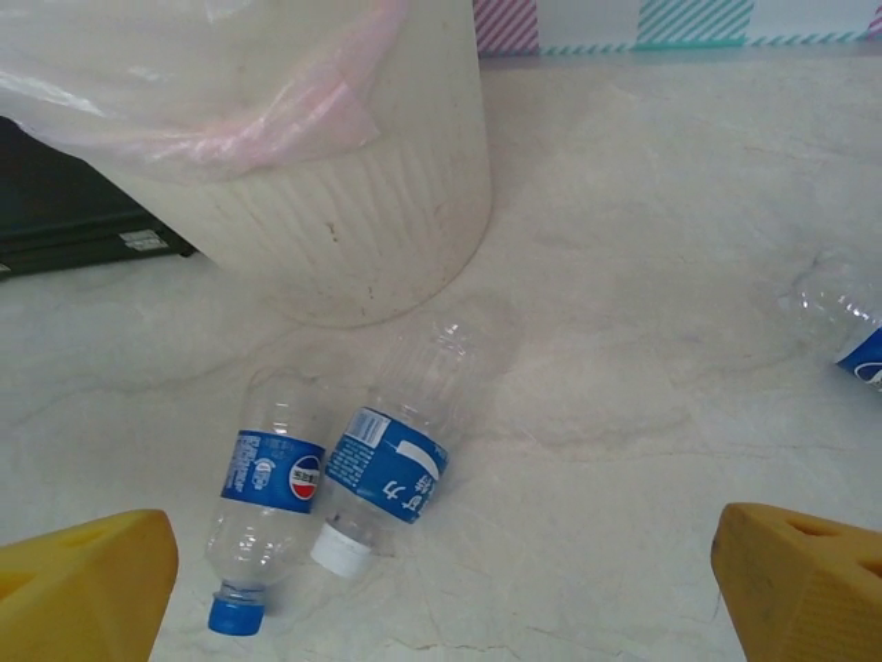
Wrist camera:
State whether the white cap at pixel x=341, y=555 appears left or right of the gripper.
left

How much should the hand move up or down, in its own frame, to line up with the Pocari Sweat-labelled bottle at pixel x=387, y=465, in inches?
4.9 in down

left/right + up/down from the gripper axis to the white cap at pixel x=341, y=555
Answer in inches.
2.1 in left and 6.7 in down

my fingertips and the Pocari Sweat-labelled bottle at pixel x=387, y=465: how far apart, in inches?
8.3 in

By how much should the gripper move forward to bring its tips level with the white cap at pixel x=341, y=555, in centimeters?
14.7 cm

